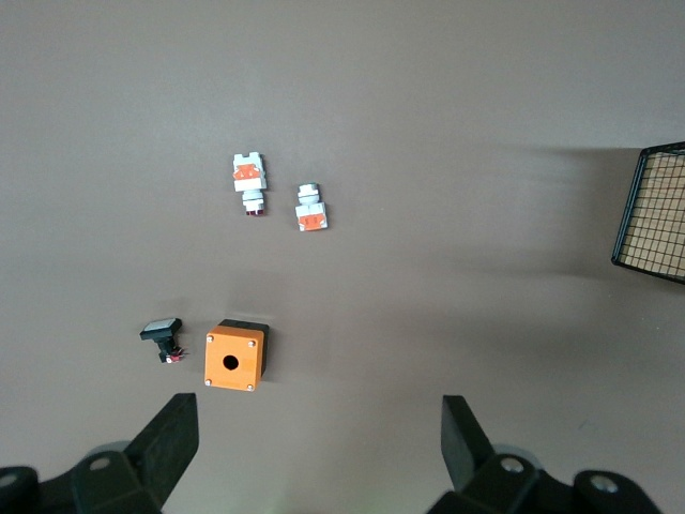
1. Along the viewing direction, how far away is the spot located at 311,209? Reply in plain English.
About 0.559 m.
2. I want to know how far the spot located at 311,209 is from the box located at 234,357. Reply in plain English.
Around 0.227 m.
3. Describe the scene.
A few small parts lie spread out on a plain grey surface, including two white and orange pieces, a small black piece and an orange box with a dark round hole. A black wire basket is partly in view on the right. Two dark gripper fingers show at the bottom.
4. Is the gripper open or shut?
Open
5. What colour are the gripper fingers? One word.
Black
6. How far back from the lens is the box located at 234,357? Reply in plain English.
Approximately 0.566 m.
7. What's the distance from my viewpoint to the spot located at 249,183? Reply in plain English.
The camera is 0.556 m from the spot located at 249,183.
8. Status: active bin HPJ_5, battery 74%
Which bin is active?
The active bin is HPJ_5.
